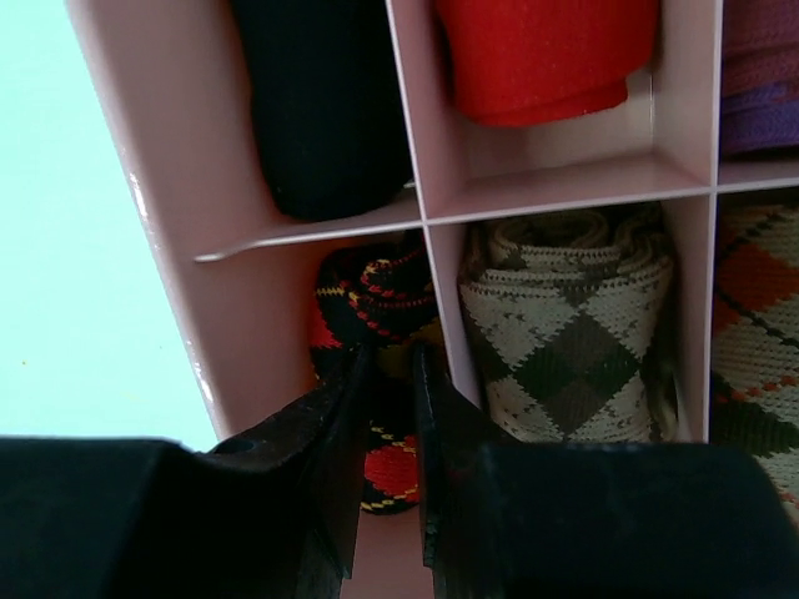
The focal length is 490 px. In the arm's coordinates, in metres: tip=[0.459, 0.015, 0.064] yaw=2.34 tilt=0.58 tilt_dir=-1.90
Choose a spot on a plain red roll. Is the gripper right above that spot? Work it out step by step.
Plain red roll: at (533, 61)
Where the gripper would land: (392, 357)
Gap right in the image ≈ 0.035 m
Gap up in the image ≈ 0.081 m
Image right, in the arm's axes = (cos(yaw), sin(yaw)) = (cos(2.34), sin(2.34)) = (-0.696, 0.718)
Image up, in the arm's axes = (-sin(yaw), cos(yaw)) = (-0.718, -0.696)
Move = gap right · image right + gap up · image up = 0.035 · (-0.696, 0.718) + 0.081 · (-0.718, -0.696) = (-0.083, -0.031) m
Goal = tip + move = (0.459, 0.015) + (-0.083, -0.031) = (0.376, -0.016) m
Distance to move = √((-0.083)² + (-0.031)²) = 0.089 m
Lined up (within 0.02 m)? 0.089 ≥ 0.02, so no
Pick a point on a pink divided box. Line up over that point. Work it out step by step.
Pink divided box: at (237, 262)
Where the gripper would land: (392, 357)
Gap right in the image ≈ -0.039 m
Gap up in the image ≈ 0.031 m
Image right, in the arm's axes = (cos(yaw), sin(yaw)) = (cos(2.34), sin(2.34)) = (-0.696, 0.718)
Image up, in the arm's axes = (-sin(yaw), cos(yaw)) = (-0.718, -0.696)
Move = gap right · image right + gap up · image up = -0.039 · (-0.696, 0.718) + 0.031 · (-0.718, -0.696) = (0.005, -0.050) m
Goal = tip + move = (0.459, 0.015) + (0.005, -0.050) = (0.464, -0.035) m
Distance to move = √(0.005² + (-0.050)²) = 0.050 m
Lined up before the move (within 0.02 m)? 0.050 ≥ 0.02, so no
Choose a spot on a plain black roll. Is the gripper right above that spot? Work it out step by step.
Plain black roll: at (328, 121)
Where the gripper would land: (392, 357)
Gap right in the image ≈ -0.016 m
Gap up in the image ≈ 0.068 m
Image right, in the arm's axes = (cos(yaw), sin(yaw)) = (cos(2.34), sin(2.34)) = (-0.696, 0.718)
Image up, in the arm's axes = (-sin(yaw), cos(yaw)) = (-0.718, -0.696)
Move = gap right · image right + gap up · image up = -0.016 · (-0.696, 0.718) + 0.068 · (-0.718, -0.696) = (-0.038, -0.059) m
Goal = tip + move = (0.459, 0.015) + (-0.038, -0.059) = (0.421, -0.044) m
Distance to move = √((-0.038)² + (-0.059)²) = 0.070 m
Lined up (within 0.02 m)? 0.070 ≥ 0.02, so no
